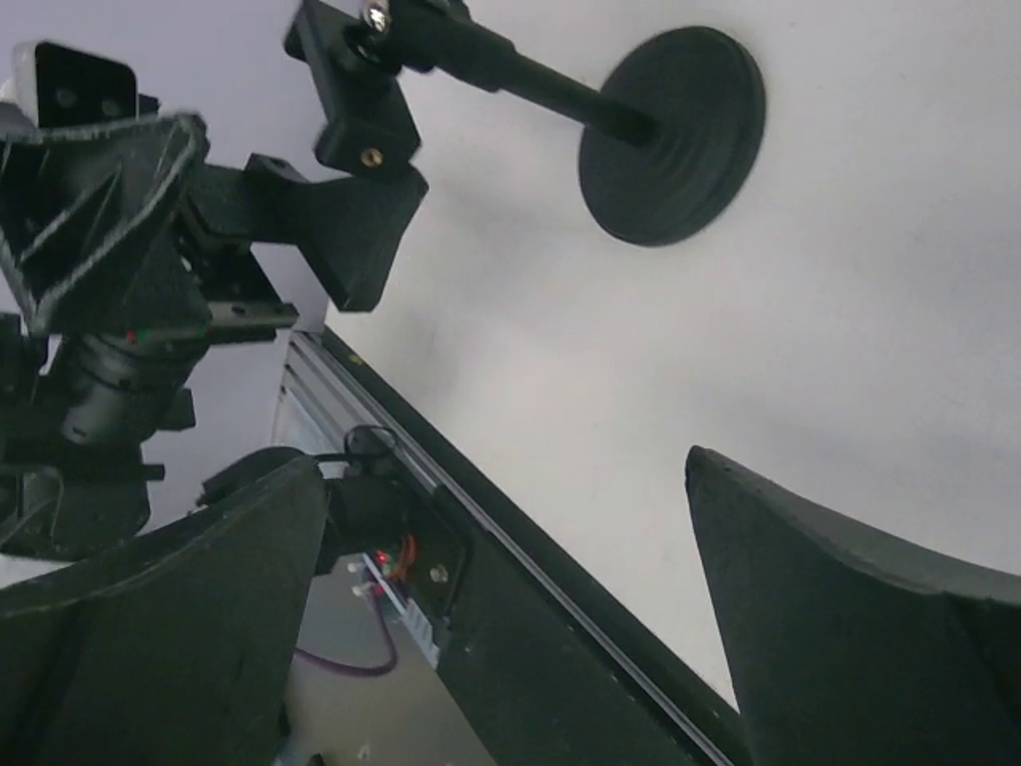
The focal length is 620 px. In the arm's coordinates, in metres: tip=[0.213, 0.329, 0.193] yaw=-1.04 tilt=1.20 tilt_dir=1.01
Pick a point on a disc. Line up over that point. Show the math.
Disc: at (658, 192)
Where the gripper would land: (836, 457)
Error right in the image ≈ -0.076 m
Error up in the image ≈ 0.139 m
Image right, in the arm's axes = (cos(yaw), sin(yaw)) = (cos(-1.04), sin(-1.04)) = (0.506, -0.862)
Image up, in the arm's axes = (-sin(yaw), cos(yaw)) = (0.862, 0.506)
Move = error right × image right + error up × image up = -0.076 × (0.506, -0.862) + 0.139 × (0.862, 0.506) = (0.081, 0.136) m
Goal = tip + move = (0.213, 0.329) + (0.081, 0.136) = (0.294, 0.465) m
Length of the move = √(0.081² + 0.136²) = 0.158 m
Lined up before the move (within 0.02 m)? 0.158 ≥ 0.02, so no
